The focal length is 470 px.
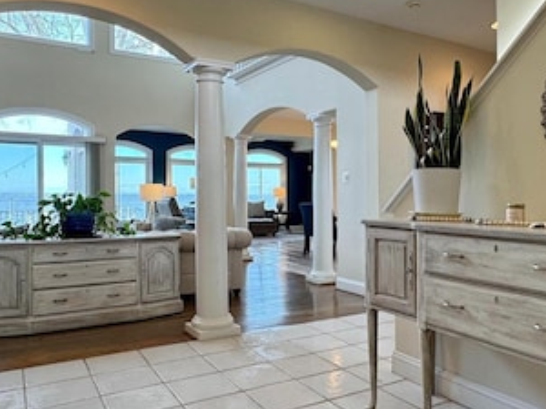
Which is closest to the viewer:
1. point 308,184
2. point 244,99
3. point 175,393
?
point 175,393

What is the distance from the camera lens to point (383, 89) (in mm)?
4673

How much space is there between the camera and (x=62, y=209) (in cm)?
474

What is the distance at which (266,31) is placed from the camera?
3897 millimetres

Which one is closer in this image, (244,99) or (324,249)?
(324,249)

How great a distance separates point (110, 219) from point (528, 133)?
164 inches

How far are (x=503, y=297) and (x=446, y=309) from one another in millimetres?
303

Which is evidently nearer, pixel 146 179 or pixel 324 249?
pixel 324 249

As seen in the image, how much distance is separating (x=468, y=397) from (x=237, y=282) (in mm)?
3374

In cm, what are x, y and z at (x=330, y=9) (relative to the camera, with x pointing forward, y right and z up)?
(416, 54, 178)

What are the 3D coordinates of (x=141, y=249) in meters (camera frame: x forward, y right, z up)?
(4.77, -1.25, -0.43)

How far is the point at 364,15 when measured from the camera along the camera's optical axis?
4.28m

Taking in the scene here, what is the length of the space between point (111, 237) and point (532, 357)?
397cm

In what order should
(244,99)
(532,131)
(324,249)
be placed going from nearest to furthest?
1. (532,131)
2. (324,249)
3. (244,99)

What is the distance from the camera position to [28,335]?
14.2ft

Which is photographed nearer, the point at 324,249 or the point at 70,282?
the point at 70,282

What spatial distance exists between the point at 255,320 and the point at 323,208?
2120mm

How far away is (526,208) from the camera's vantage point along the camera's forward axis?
222 centimetres

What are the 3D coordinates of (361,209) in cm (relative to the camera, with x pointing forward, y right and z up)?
(536, 105, -5)

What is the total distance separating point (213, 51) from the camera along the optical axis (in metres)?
3.71

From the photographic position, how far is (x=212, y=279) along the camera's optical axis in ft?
12.9

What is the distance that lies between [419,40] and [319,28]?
4.33 feet

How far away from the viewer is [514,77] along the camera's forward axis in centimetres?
228
